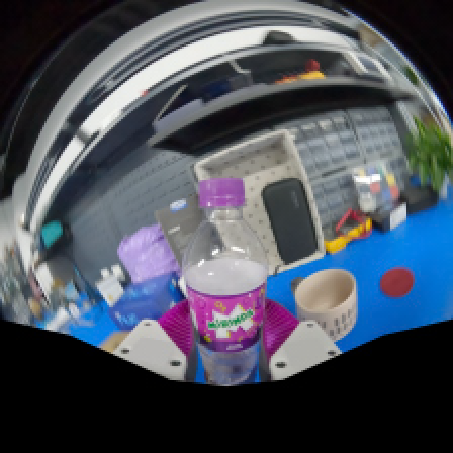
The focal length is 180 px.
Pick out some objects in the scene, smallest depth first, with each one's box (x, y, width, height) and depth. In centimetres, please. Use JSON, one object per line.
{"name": "white small bottle", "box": [182, 178, 85, 208], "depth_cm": 9.3}
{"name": "beige ceramic mug", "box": [291, 269, 67, 73], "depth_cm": 24.9}
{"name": "blue box", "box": [109, 273, 75, 57], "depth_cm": 35.0}
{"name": "yellow tool", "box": [324, 218, 48, 37], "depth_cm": 40.5}
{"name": "black speaker", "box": [263, 178, 55, 87], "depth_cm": 40.5}
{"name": "beige storage bin", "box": [192, 129, 134, 144], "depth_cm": 46.0}
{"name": "gray cardboard box", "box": [154, 194, 50, 71], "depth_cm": 48.8}
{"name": "purple plastic bag", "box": [117, 224, 63, 59], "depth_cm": 51.3}

